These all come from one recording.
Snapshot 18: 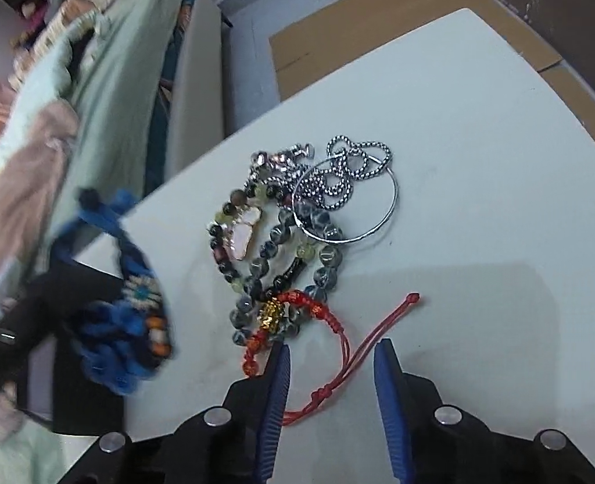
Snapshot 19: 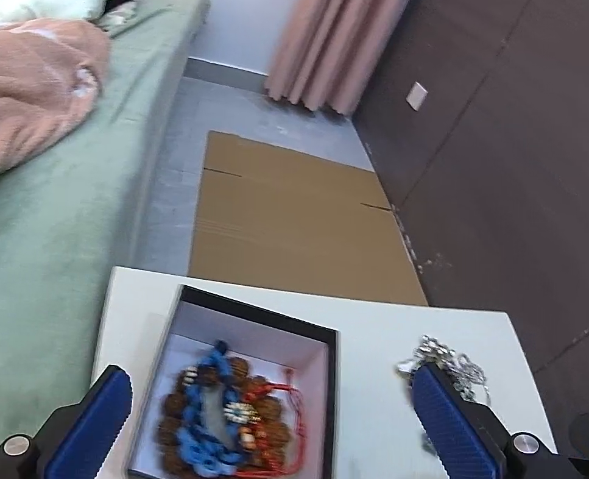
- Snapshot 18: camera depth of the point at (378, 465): 12.2cm.
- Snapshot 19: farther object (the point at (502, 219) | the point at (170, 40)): The point at (502, 219).
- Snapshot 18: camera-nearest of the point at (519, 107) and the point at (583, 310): The point at (583, 310).
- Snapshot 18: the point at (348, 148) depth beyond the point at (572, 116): 6.6cm.
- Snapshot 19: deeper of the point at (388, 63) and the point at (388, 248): The point at (388, 63).
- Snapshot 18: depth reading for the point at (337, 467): 13.0cm.
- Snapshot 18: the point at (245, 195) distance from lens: 20.1cm.
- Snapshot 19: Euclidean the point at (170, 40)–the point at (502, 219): 88.8cm.
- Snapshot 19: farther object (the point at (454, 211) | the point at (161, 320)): The point at (454, 211).
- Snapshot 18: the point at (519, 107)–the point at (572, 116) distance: 2.7cm.
